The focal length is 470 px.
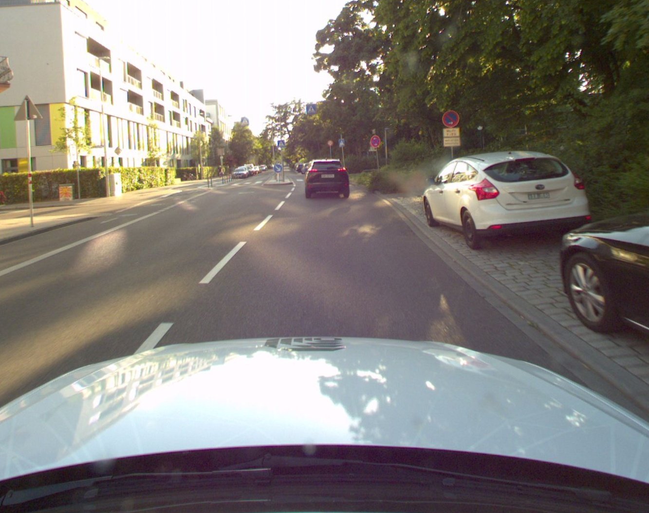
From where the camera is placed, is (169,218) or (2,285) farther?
(169,218)

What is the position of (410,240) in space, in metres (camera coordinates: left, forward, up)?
(-1.54, 8.80, 0.31)

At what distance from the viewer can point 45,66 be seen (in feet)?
101

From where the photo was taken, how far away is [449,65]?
1305 centimetres

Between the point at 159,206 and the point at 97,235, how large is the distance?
26.6 feet

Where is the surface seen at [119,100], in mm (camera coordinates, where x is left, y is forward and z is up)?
(19660, 42195, 14506)

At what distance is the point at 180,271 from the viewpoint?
22.0 feet

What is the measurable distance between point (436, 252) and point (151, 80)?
186ft

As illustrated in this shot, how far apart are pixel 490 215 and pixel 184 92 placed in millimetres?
73170

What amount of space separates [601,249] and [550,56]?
7701 millimetres

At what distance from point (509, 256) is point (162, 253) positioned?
5495mm

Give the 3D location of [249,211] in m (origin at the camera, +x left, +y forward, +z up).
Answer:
(2.33, 14.32, 1.37)

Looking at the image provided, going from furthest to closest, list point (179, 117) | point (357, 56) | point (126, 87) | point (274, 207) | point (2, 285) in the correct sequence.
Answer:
point (179, 117) > point (126, 87) > point (357, 56) > point (274, 207) > point (2, 285)

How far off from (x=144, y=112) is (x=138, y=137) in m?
3.36

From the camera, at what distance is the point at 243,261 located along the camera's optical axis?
24.1 feet

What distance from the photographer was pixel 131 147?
46.2 metres

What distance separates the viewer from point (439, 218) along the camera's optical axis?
31.0ft

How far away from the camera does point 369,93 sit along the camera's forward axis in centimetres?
4914

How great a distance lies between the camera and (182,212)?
15480 millimetres

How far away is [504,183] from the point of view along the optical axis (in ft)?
23.1

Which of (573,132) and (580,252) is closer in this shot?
(580,252)

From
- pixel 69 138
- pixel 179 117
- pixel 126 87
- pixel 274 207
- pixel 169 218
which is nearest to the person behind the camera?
pixel 169 218

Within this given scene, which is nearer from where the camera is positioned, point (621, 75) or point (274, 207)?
point (621, 75)
